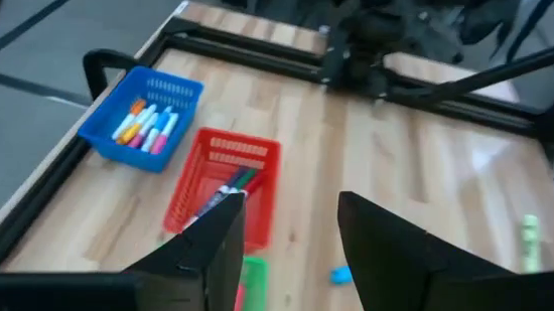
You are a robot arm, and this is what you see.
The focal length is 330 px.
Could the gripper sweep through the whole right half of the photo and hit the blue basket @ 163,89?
no

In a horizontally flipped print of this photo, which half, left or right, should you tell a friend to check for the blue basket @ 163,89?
right

